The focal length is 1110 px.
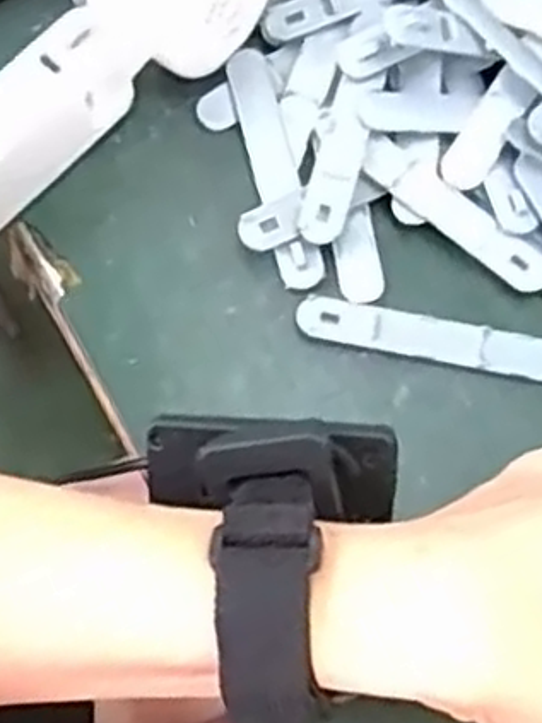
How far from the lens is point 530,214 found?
384 millimetres

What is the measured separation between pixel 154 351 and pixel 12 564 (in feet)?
0.387

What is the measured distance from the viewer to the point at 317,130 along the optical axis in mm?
395

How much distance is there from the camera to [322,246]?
38.0 cm

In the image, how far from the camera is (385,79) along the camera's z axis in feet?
1.293

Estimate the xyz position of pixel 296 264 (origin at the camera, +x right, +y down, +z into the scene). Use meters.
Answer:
(0.009, -0.033, 0.379)

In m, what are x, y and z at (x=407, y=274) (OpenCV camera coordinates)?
(0.047, -0.030, 0.386)

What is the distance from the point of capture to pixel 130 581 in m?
0.266

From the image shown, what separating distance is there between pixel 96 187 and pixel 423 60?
0.125 m

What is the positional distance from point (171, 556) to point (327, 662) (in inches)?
1.81

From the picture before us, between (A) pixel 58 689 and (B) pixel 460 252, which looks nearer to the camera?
(A) pixel 58 689

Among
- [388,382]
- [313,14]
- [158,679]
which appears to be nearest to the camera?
[158,679]

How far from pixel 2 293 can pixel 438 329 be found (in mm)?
922

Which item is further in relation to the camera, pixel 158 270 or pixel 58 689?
pixel 158 270

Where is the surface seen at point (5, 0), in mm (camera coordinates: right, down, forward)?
(-102, -138, 423)

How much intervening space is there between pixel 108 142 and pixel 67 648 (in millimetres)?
201

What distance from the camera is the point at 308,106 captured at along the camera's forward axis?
40.3cm

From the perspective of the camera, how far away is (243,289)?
0.382 metres

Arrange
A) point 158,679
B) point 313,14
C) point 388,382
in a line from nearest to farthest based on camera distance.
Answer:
point 158,679, point 388,382, point 313,14

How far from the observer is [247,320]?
379mm

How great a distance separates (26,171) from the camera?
37.2 centimetres

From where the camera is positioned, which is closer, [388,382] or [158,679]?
[158,679]

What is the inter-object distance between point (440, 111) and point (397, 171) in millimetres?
27
